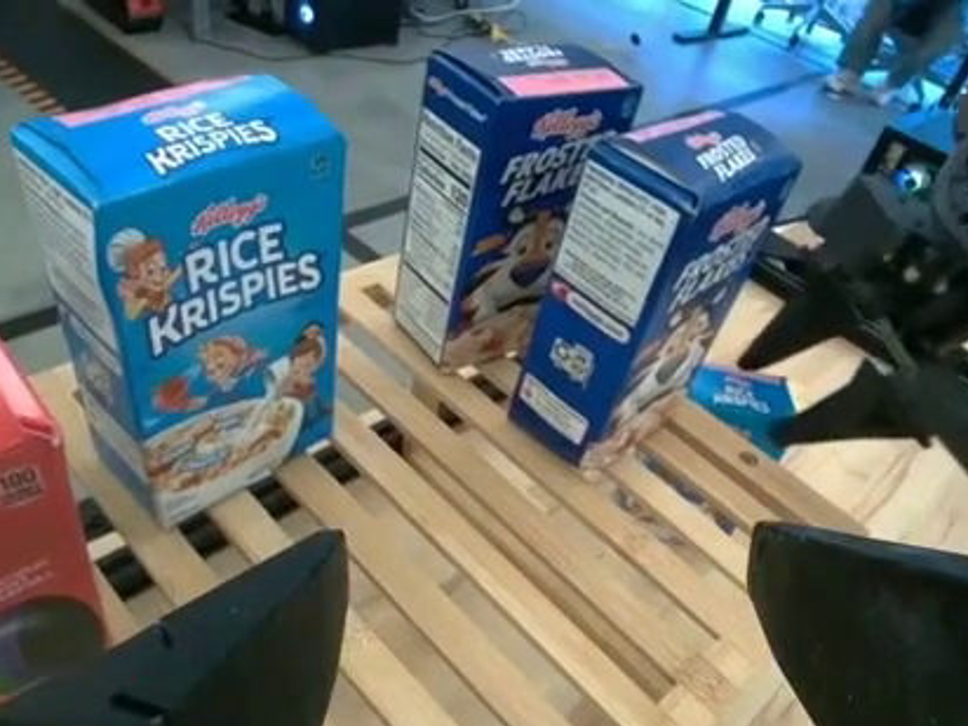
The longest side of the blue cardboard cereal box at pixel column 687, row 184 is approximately 5.3 in.
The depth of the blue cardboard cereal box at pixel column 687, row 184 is 8.7 in.
